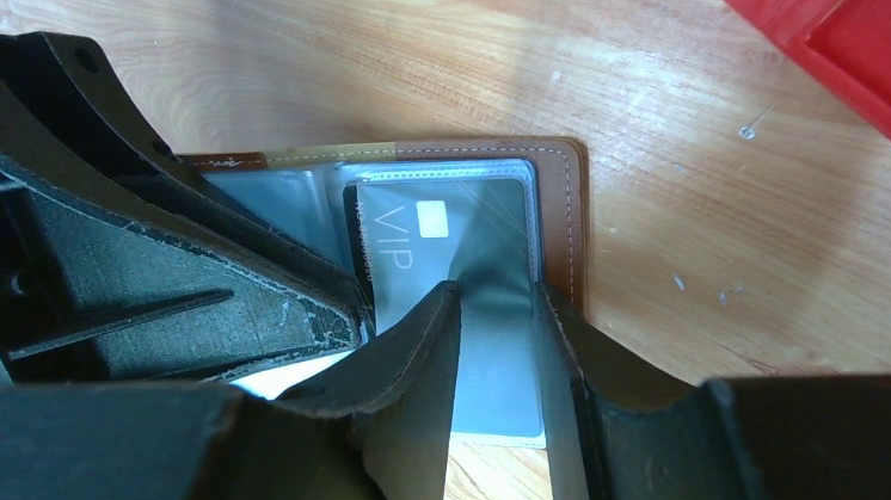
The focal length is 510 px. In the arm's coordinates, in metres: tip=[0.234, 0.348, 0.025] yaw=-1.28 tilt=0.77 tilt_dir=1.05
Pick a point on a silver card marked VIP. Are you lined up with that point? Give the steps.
Silver card marked VIP: at (448, 232)
Going straight down, the gripper lands at: (487, 292)
Error right in the picture ≈ -0.012 m
Error up in the picture ≈ 0.017 m
Picture right, in the arm's axes = (cos(yaw), sin(yaw)) = (cos(-1.28), sin(-1.28)) = (0.287, -0.958)
Picture up, in the arm's axes = (-sin(yaw), cos(yaw)) = (0.958, 0.287)
Move = error right × picture right + error up × picture up = -0.012 × (0.287, -0.958) + 0.017 × (0.958, 0.287) = (0.013, 0.016) m
Target = tip + move = (0.234, 0.348) + (0.013, 0.016) = (0.247, 0.364) m
Distance to move = √(0.013² + 0.016²) = 0.021 m
Lined up (within 0.02 m)? 0.021 ≥ 0.02, so no
